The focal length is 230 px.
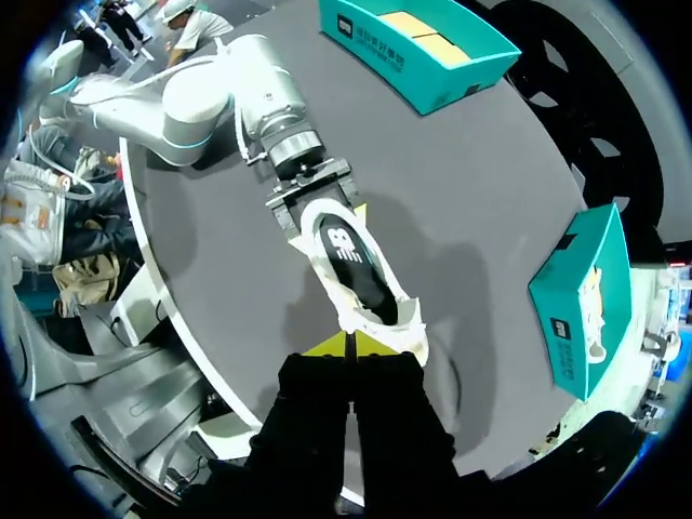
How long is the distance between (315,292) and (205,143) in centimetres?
31.1

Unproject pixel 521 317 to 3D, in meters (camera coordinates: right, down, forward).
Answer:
(0.352, 0.140, 0.362)

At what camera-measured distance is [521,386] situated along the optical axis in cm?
35.5

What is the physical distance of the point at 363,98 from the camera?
0.38 metres

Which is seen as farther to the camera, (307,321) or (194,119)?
(307,321)

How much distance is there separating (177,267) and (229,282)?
132 millimetres

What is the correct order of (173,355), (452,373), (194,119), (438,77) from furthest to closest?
(173,355), (452,373), (438,77), (194,119)

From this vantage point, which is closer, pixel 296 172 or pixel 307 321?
pixel 296 172

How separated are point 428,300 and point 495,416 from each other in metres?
0.38

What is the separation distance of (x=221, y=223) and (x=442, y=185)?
40.0 cm

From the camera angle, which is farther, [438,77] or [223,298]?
[223,298]

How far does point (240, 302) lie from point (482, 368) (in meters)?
0.48

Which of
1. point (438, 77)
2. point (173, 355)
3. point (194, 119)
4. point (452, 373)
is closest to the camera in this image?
point (194, 119)

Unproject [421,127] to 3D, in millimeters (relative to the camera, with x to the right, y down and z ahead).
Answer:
(133, -232, 377)

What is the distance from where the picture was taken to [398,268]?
1.197 ft

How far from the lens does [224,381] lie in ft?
1.16

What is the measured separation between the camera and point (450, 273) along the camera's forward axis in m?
0.36

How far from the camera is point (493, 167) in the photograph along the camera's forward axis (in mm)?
376

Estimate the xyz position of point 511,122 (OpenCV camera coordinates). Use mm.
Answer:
(383, -301, 384)

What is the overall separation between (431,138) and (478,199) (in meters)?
0.14

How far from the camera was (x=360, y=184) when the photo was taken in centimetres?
37.0

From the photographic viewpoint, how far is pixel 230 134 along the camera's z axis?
371mm

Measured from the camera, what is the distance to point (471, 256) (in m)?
0.37
